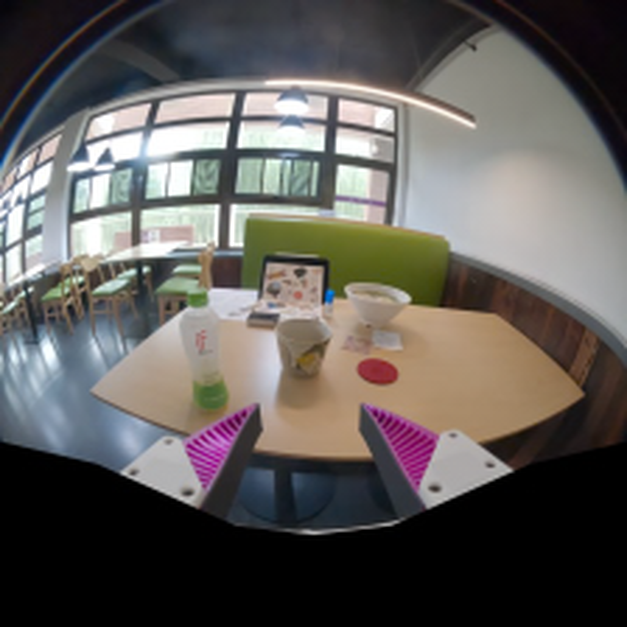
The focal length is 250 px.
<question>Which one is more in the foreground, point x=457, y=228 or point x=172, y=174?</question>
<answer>point x=457, y=228</answer>
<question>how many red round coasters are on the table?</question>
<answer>there's one red round coaster on the table.</answer>
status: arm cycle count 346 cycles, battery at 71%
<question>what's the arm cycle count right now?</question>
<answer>the arm cycle count is 346 cycles.</answer>
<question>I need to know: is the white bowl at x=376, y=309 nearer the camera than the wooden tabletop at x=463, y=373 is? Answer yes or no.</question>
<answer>No</answer>
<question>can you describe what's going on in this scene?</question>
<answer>a gripper with purple ribbed fingers is facing a light wooden table in what looks like a cafe or dining area. on the table are a white and green bottle, a patterned cup, a pale bowl, a red disc and a laptop covered in stickers. behind it there's a green bench, big windows and more tables and chairs off to the left.</answer>
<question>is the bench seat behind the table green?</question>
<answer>yes, the bench seat is green.</answer>
